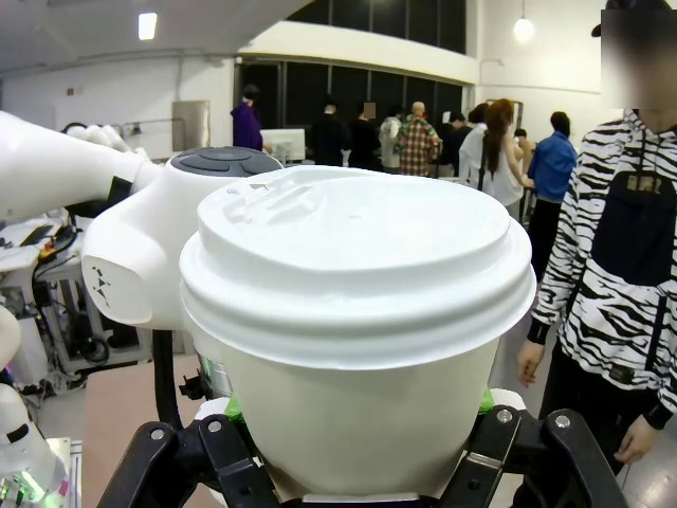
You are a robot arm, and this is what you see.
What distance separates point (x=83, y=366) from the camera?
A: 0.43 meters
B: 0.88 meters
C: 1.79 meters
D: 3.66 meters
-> C
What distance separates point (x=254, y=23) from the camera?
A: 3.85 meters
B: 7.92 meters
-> A
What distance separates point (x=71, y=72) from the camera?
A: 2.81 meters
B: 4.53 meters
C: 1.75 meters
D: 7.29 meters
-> B
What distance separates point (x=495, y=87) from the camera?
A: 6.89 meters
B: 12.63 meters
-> A
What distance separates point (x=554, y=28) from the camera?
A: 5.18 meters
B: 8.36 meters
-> A
